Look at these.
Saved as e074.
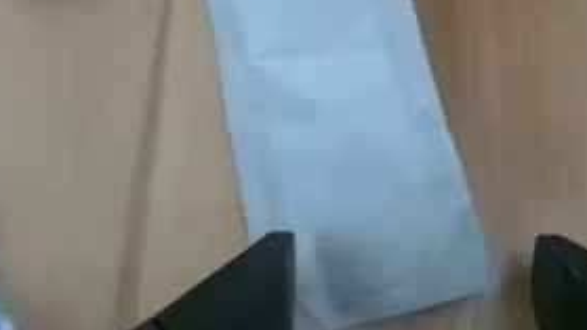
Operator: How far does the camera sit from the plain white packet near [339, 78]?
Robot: 12.2 cm
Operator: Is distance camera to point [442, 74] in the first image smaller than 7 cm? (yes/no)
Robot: no
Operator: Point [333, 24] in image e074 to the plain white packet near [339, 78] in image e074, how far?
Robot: 1.1 cm
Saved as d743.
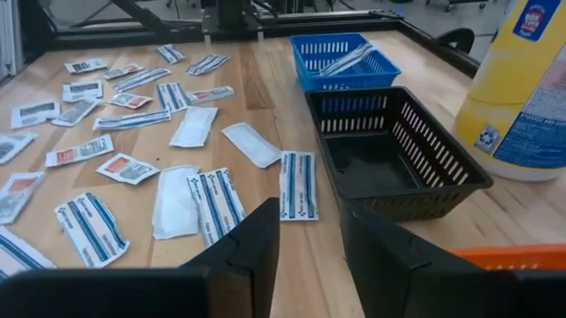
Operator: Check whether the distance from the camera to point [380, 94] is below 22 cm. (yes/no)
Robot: no
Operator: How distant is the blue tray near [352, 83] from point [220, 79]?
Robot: 21.5 cm
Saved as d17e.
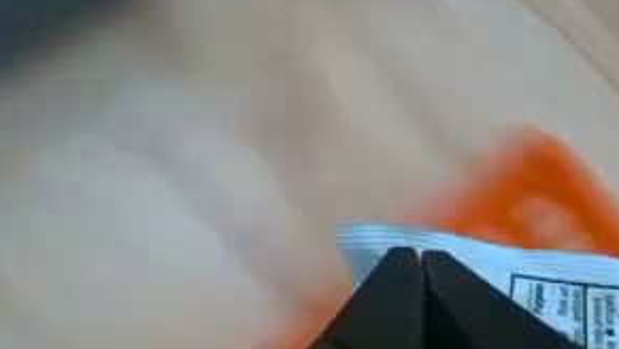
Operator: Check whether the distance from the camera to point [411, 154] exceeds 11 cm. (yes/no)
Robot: yes
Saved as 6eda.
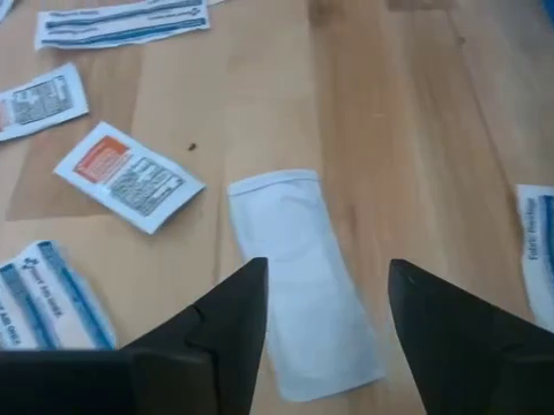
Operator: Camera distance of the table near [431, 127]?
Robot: 16.5 cm
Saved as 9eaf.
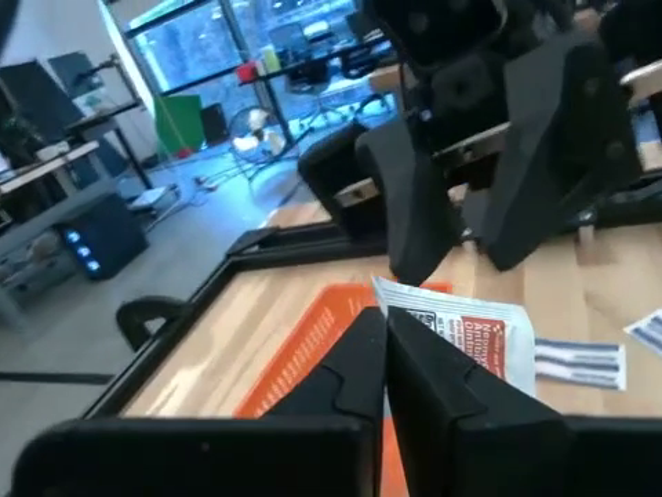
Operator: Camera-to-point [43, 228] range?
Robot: 335.7 cm
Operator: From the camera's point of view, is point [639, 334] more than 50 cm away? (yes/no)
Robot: no
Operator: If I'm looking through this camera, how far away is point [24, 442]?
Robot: 202.4 cm
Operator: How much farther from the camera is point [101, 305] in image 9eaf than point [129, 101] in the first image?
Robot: 296.8 cm
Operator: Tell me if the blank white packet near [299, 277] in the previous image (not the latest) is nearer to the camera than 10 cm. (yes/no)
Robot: no
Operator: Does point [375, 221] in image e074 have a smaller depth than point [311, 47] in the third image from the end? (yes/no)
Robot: yes
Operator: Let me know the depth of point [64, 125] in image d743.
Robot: 34.8 cm
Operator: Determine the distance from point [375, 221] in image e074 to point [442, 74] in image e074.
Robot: 3.0 cm
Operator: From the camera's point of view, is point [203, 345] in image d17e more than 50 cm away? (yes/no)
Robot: no
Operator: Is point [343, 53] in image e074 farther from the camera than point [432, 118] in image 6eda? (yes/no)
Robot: no
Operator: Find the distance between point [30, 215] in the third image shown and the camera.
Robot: 18.5 cm
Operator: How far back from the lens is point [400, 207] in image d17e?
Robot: 20.5 cm
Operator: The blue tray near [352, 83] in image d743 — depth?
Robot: 33.1 cm
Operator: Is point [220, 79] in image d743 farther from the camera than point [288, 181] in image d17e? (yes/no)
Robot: yes
